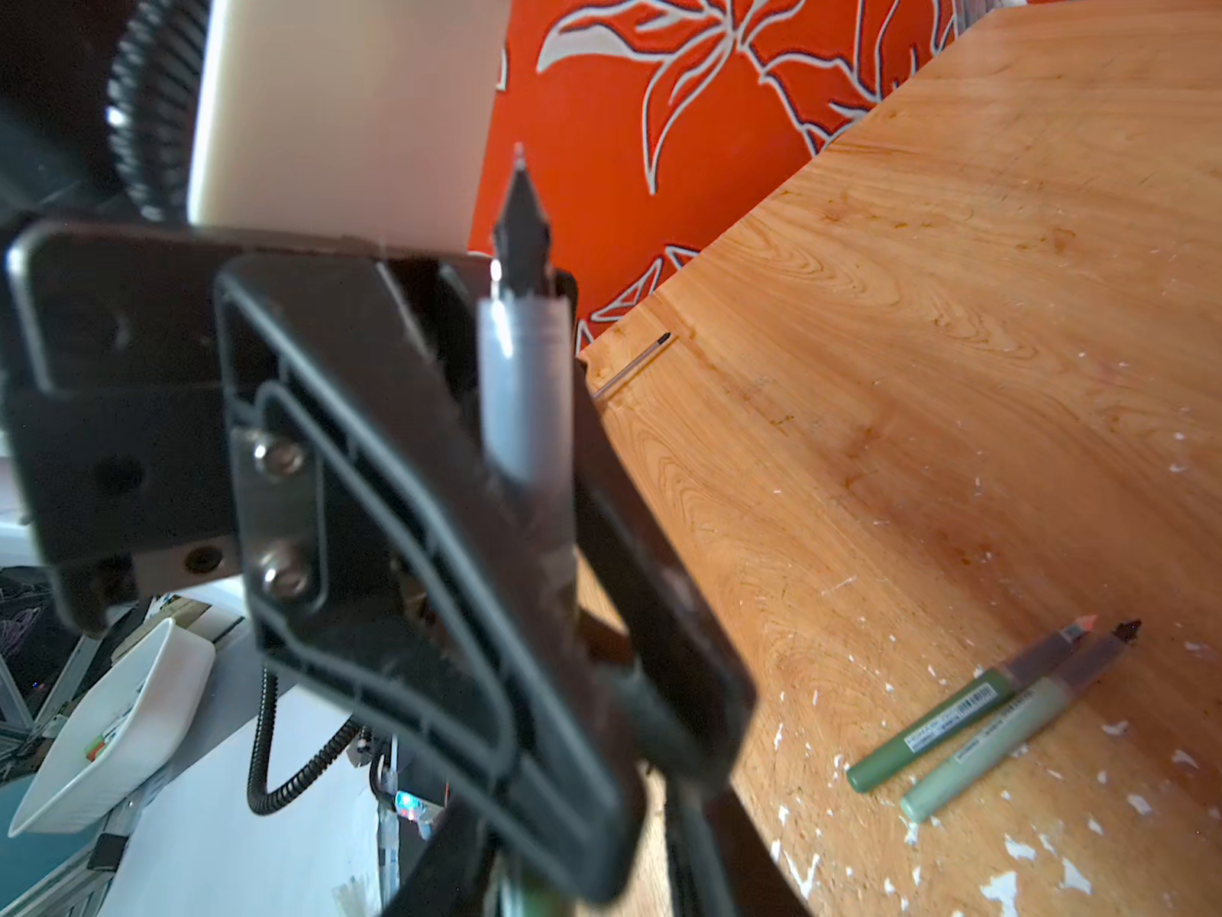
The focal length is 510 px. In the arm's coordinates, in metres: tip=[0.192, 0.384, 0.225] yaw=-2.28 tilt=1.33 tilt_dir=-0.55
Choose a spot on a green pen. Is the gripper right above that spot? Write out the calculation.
Green pen: at (1008, 679)
Spot straight below the gripper: (863, 909)
Gap right in the image ≈ 0.087 m
Gap up in the image ≈ 0.066 m
Image right, in the arm's axes = (cos(yaw), sin(yaw)) = (cos(-2.28), sin(-2.28)) = (-0.651, -0.759)
Image up, in the arm's axes = (-sin(yaw), cos(yaw)) = (0.759, -0.651)
Move = gap right * image right + gap up * image up = 0.087 * (-0.651, -0.759) + 0.066 * (0.759, -0.651) = (-0.007, -0.109) m
New position = tip + move = (0.192, 0.384) + (-0.007, -0.109) = (0.185, 0.275) m
Distance to move = sqrt((-0.007)^2 + (-0.109)^2) = 0.109 m
Lined up (within 0.02 m)? 0.109 >= 0.02, so no
